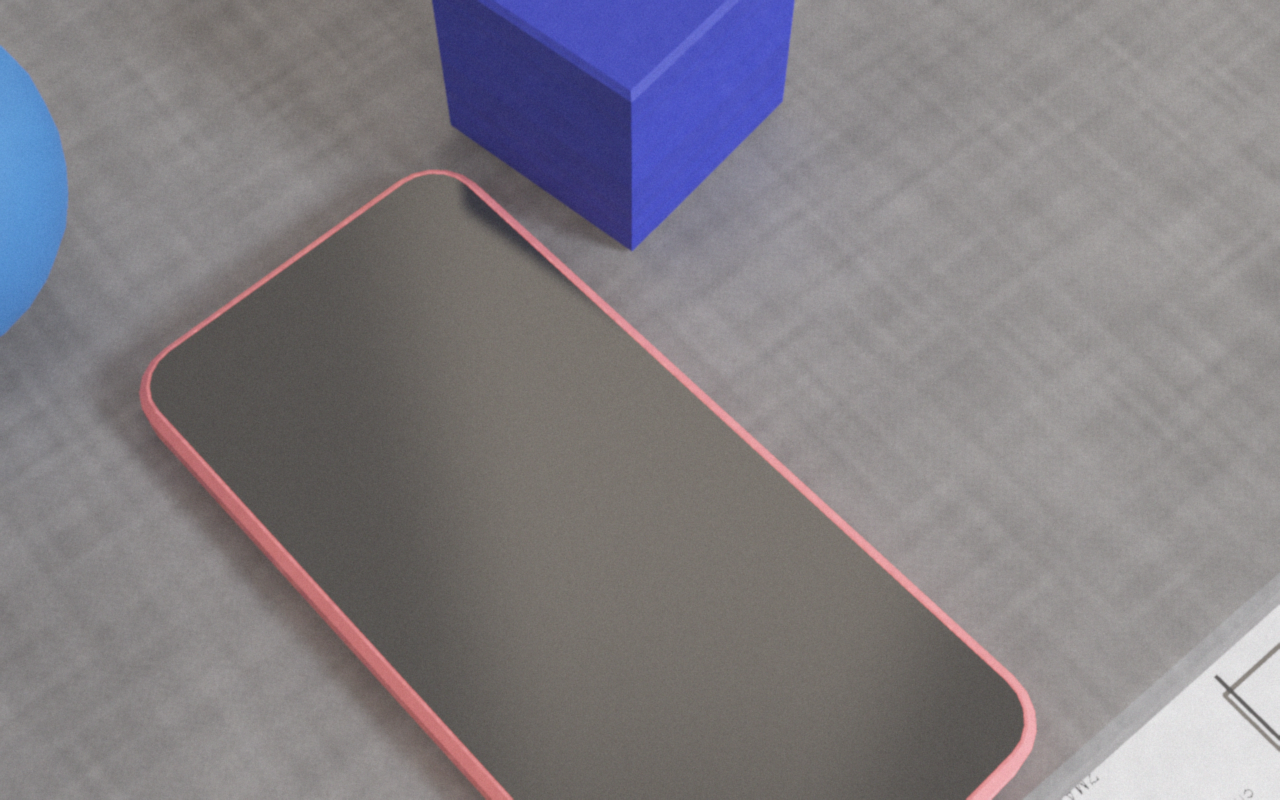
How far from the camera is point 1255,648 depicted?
1223mm

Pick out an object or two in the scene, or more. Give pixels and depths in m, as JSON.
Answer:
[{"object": "phone", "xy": [564, 532], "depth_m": 0.271}]

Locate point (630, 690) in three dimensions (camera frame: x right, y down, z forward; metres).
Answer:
(-0.001, 0.044, 0.258)

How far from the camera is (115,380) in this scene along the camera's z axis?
293mm

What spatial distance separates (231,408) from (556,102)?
73mm

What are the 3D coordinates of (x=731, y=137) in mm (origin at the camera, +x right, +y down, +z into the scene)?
(17, -47, 311)

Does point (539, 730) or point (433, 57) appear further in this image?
point (433, 57)

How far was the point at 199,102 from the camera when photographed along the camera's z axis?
32.2 cm

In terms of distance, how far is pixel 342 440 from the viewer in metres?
0.278

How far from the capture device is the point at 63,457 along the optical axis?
0.938 feet

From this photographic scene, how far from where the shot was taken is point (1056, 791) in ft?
0.869

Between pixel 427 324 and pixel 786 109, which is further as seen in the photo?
pixel 786 109

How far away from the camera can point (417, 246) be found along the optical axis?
0.973 feet

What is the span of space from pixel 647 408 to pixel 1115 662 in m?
0.084

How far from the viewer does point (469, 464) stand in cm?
27.6

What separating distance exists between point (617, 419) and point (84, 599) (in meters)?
0.090

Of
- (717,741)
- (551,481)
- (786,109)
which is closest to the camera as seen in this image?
(717,741)

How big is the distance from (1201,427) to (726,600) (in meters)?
0.089
